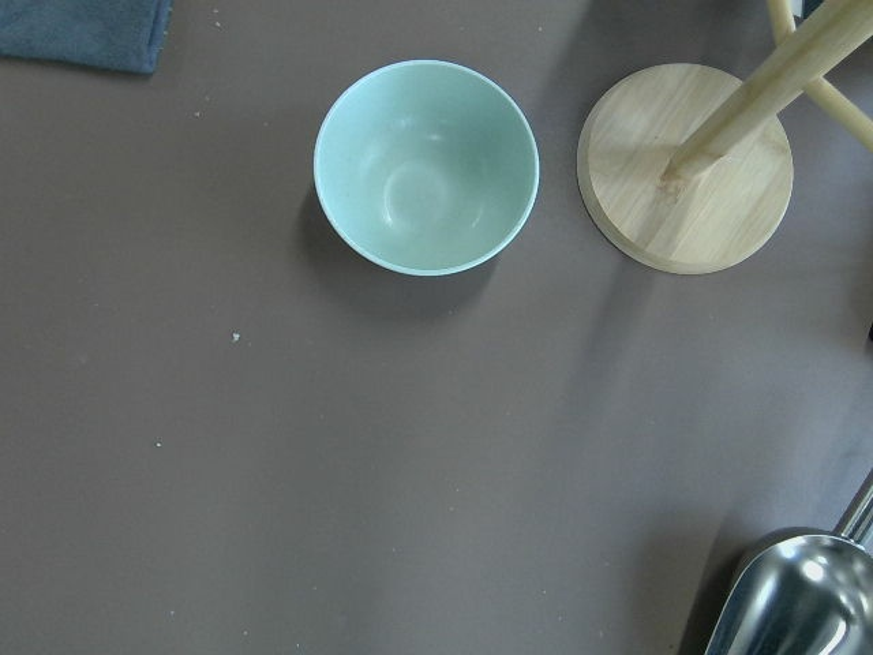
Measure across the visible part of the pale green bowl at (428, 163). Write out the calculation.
Actual span ≈ 13.3 cm
Edges: (314, 167), (538, 167)
Apparent span = 538 − 314 = 224 px
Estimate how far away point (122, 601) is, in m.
0.384
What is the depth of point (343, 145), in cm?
38.8
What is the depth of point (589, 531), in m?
0.403
